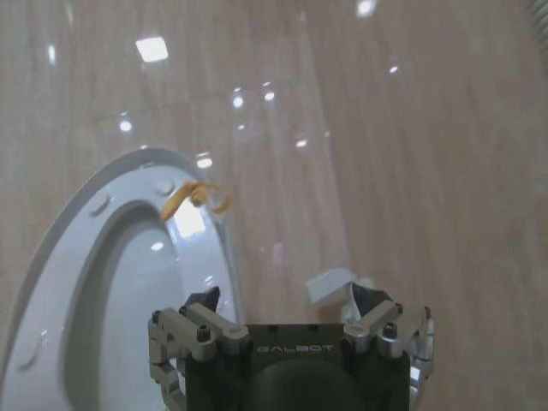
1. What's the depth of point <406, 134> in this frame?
40.5 centimeters
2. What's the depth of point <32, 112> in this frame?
84.2 centimeters
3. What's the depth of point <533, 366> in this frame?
24.6 centimeters
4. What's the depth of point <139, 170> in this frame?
57.1 centimeters
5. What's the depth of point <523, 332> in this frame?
25.1 centimeters
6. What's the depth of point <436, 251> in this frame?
36.8 centimeters
